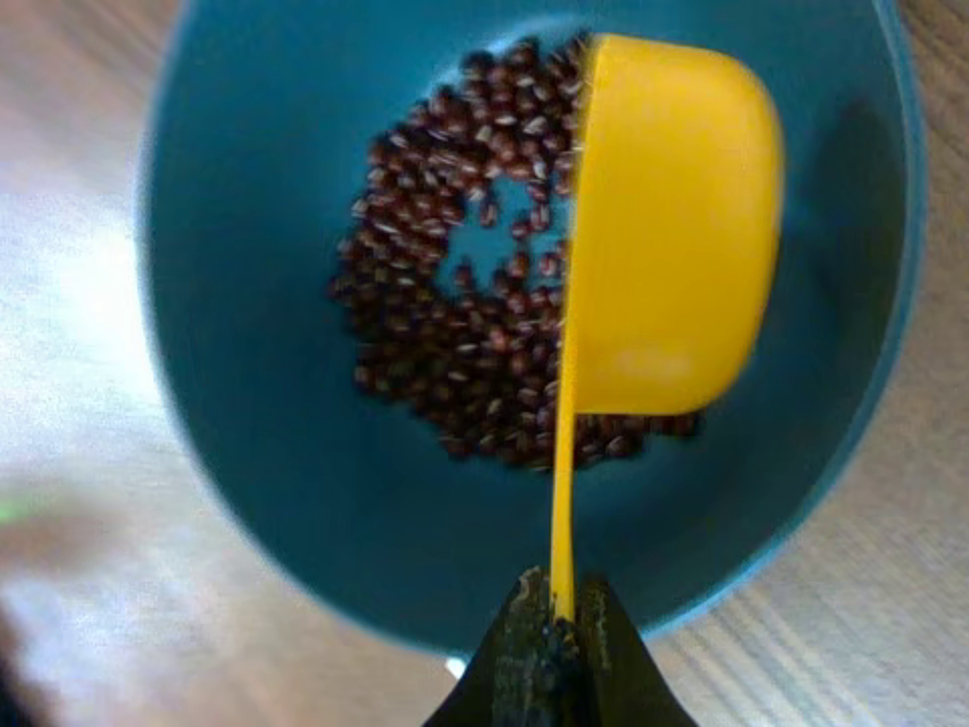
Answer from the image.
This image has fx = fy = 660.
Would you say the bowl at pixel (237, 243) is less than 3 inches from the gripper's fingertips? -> no
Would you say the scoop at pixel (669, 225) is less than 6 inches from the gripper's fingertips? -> yes
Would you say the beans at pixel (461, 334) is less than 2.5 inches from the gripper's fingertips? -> no
